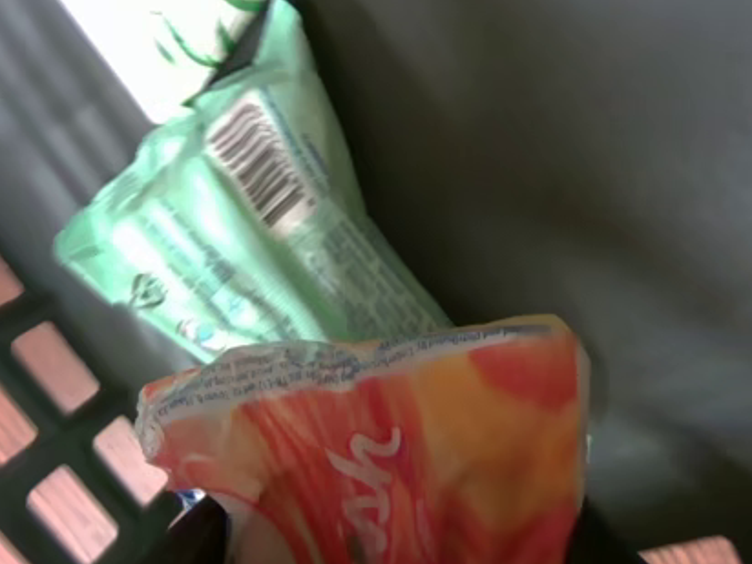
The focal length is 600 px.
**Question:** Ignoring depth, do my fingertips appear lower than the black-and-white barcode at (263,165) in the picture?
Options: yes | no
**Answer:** yes

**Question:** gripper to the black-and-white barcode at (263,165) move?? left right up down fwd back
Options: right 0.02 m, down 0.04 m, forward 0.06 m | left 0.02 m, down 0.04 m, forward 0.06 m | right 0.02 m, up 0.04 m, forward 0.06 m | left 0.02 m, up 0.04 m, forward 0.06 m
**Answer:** left 0.02 m, up 0.04 m, forward 0.06 m

